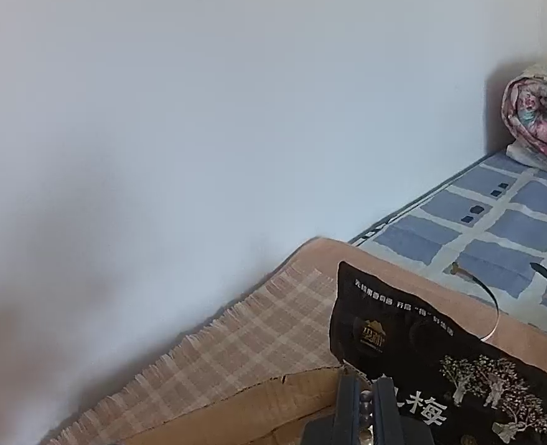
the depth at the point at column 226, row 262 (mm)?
approx. 501 millimetres
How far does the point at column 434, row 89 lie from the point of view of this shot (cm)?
approx. 68.9 centimetres
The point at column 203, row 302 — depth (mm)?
approx. 493 millimetres
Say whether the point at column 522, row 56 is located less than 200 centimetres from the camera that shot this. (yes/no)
yes
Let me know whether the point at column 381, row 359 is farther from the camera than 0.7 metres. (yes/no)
no
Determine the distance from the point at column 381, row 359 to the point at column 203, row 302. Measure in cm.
approx. 26.6 centimetres
